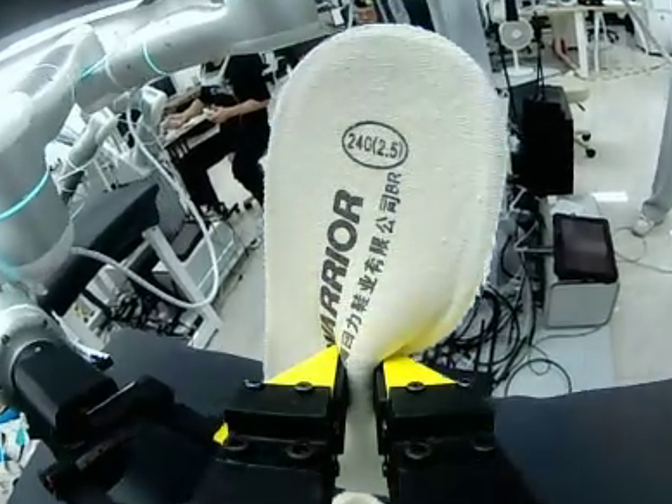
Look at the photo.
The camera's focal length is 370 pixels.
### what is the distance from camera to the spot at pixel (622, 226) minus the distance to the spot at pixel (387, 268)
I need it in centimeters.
118

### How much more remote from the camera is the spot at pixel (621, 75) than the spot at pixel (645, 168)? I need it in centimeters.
106

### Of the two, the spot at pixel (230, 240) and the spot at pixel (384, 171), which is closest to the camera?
spot at pixel (384, 171)

